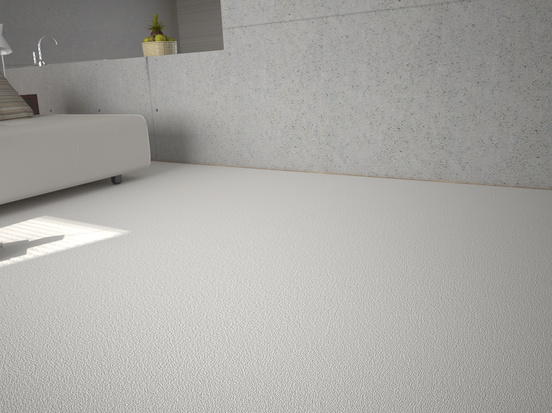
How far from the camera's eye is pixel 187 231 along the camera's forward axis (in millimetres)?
2744

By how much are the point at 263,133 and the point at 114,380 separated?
3026mm

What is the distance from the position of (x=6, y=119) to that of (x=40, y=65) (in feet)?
5.47

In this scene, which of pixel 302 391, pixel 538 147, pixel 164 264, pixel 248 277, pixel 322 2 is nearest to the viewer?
pixel 302 391

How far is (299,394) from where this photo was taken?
136 cm

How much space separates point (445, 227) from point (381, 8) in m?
1.72

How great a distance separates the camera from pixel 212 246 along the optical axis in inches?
98.1

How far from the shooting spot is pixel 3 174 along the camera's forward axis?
3.17 meters

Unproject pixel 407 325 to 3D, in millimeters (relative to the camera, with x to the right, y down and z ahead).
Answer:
(417, 376, 1667)

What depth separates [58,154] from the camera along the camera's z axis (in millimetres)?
3475

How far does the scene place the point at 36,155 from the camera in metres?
3.35

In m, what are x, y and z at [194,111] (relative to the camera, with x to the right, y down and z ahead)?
(-0.74, -0.87, 4.62)

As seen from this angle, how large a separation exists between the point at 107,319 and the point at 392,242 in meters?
1.30

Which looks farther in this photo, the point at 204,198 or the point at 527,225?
the point at 204,198

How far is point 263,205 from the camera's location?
3194 millimetres

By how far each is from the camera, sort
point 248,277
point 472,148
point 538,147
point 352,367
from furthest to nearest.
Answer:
point 472,148
point 538,147
point 248,277
point 352,367

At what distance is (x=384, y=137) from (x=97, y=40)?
6258mm

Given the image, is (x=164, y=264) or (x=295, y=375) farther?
(x=164, y=264)

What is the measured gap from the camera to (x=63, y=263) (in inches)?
93.9

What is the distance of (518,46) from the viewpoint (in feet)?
10.1

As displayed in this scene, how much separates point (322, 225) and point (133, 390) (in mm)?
1506

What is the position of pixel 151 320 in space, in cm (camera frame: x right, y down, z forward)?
(-43, 39, 179)

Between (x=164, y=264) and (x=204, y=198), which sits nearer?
(x=164, y=264)
